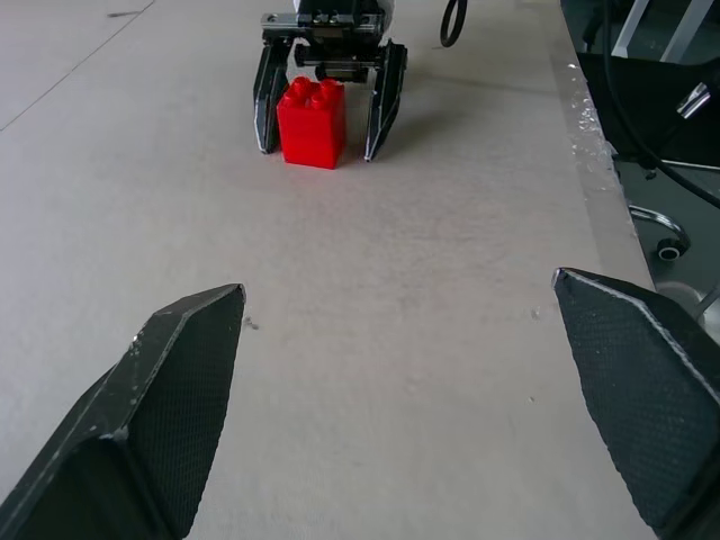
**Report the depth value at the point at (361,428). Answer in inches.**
Approx. 6.3 in.

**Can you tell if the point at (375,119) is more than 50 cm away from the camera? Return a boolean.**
False

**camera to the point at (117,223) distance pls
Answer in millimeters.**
Approx. 228 mm.

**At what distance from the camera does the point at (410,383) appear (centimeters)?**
Approx. 17.1 cm.

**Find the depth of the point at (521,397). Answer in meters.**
Approx. 0.165 m.

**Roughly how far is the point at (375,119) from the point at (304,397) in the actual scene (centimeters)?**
Approx. 16.4 cm.

